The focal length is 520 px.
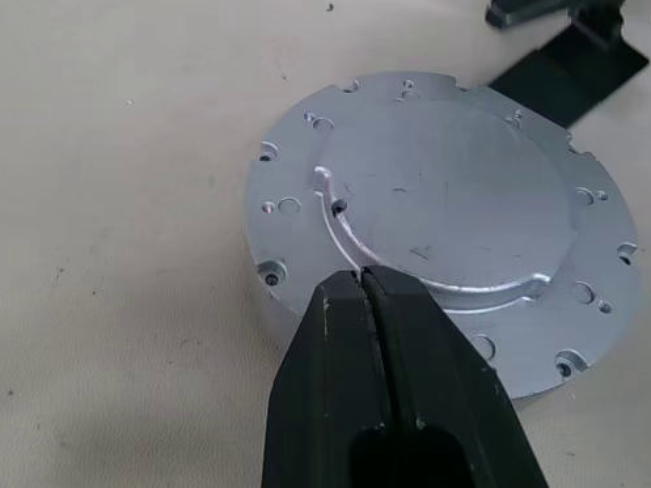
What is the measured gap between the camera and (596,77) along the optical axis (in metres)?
0.205

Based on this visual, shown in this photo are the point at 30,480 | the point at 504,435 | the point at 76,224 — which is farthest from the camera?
the point at 76,224

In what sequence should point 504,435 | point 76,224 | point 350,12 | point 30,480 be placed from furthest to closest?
point 350,12 > point 76,224 > point 30,480 > point 504,435

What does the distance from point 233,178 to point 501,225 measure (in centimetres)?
8.2

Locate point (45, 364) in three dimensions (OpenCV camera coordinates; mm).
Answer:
(-68, 30, 123)

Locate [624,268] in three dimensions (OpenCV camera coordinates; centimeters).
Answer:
(7.3, 0.6, 12.7)

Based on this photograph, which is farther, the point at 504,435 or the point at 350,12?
the point at 350,12

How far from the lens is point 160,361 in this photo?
0.129 metres

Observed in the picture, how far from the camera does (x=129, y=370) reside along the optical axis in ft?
0.414

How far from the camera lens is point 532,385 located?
109mm

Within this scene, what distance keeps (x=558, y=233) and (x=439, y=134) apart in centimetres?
4.0

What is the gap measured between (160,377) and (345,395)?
78 mm

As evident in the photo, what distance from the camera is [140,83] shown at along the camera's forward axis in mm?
176

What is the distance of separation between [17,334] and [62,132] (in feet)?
0.223

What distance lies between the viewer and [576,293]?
123 mm

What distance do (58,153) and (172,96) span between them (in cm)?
4.3

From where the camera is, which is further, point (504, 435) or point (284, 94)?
point (284, 94)

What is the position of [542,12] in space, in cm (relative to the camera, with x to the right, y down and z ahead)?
(6.3, -6.7, 14.7)

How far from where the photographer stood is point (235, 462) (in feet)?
0.394

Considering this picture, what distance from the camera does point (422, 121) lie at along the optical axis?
0.141 m

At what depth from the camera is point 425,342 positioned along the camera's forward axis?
71 mm

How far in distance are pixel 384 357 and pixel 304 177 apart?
70mm

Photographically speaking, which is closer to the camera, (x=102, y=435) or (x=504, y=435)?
(x=504, y=435)
